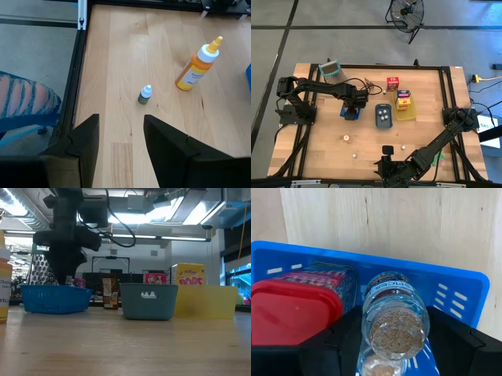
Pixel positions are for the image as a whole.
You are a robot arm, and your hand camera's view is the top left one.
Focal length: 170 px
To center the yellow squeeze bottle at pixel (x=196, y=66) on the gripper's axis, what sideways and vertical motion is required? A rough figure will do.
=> Right: 0.14 m, up: 0.00 m.
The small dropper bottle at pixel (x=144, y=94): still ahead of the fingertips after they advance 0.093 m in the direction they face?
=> Yes.
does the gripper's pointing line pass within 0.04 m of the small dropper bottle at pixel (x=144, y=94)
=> No.
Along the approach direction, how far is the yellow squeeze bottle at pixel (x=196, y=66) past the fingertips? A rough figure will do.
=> 0.18 m.
